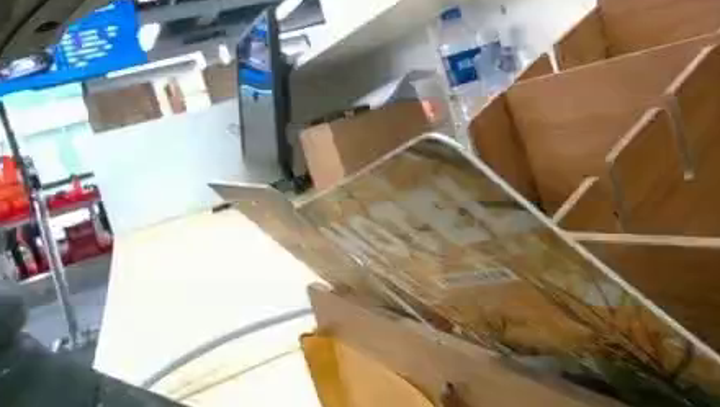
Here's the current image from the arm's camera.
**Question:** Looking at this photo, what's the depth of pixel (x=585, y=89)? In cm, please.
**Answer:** About 21.6 cm

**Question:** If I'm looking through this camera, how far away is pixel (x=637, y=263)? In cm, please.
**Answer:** About 11.8 cm

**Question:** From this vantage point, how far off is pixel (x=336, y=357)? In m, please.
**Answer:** About 0.222 m

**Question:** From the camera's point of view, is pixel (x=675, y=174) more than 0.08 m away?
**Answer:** Yes

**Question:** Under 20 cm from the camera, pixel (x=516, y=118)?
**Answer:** No

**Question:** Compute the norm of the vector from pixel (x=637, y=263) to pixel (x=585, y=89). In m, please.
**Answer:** About 0.112 m

